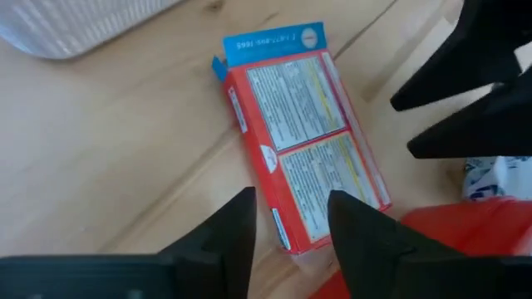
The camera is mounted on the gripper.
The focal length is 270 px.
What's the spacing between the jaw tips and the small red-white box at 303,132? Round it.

Approximately 6 cm.

